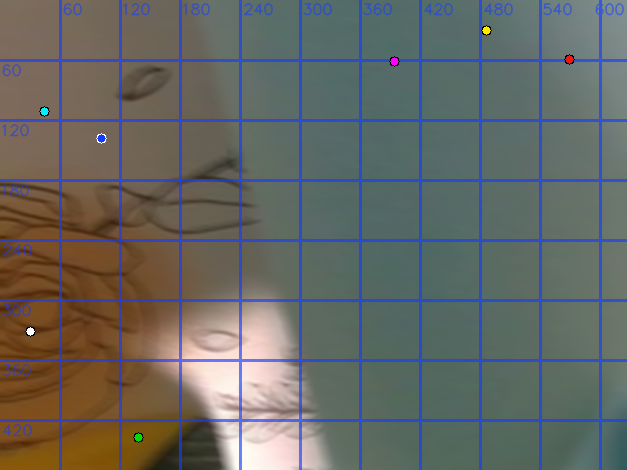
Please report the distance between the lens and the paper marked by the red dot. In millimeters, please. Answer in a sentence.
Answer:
The paper marked by the red dot lies at roughly 83 mm from the camera.
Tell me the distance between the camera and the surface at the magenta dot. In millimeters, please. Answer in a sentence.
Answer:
From where the picture was taken, the surface at the magenta dot is about 78 mm away.
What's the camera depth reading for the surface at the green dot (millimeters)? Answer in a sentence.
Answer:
From the lens, the surface at the green dot is about 86 mm away.
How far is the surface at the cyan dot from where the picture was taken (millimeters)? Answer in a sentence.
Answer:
The distance between the lens and the surface at the cyan dot is 75 mm.
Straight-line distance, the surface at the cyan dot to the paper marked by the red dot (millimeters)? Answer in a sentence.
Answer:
The direct distance between the surface at the cyan dot and the paper marked by the red dot works out to 52 mm.
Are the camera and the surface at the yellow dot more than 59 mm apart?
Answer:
Yes
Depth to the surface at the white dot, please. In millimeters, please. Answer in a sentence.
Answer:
The surface at the white dot appears at a camera distance of 84 mm.
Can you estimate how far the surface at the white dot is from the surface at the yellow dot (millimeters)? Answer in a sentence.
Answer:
The direct distance between the surface at the yellow dot and the surface at the white dot works out to 54 mm.
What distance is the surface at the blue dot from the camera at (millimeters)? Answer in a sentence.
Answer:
Looking through the camera, the surface at the blue dot is about 77 mm away.
